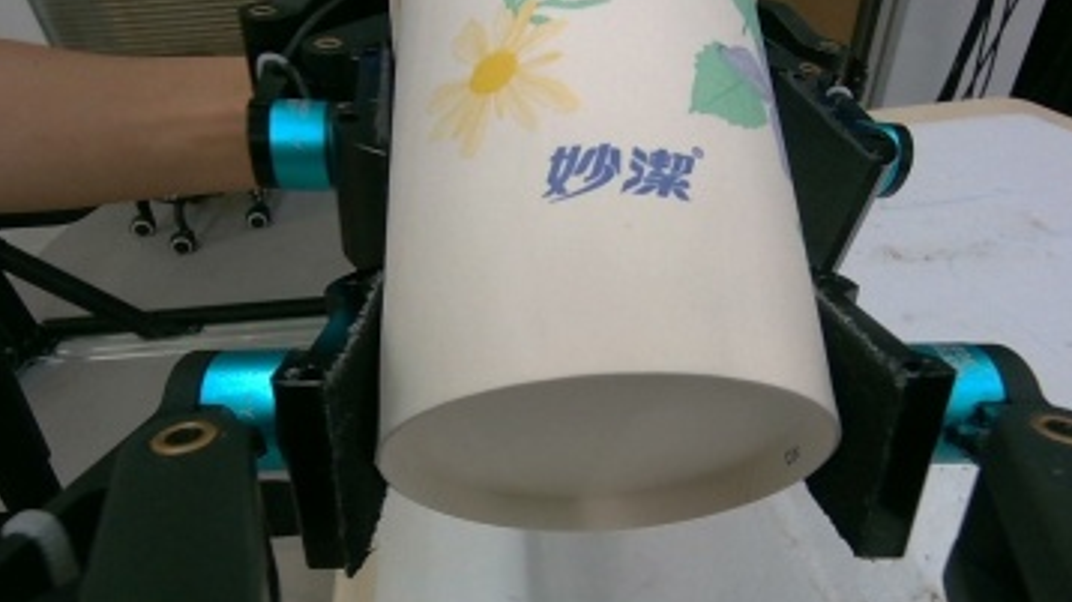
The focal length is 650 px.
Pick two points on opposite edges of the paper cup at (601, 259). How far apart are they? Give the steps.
Actual size ≈ 5.6 cm
Edge pixels: (387, 259), (804, 259)
Apparent size = 804 − 387 = 417 px
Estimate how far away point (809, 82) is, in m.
0.146
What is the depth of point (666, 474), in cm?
9.6
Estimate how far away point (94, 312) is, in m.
1.530
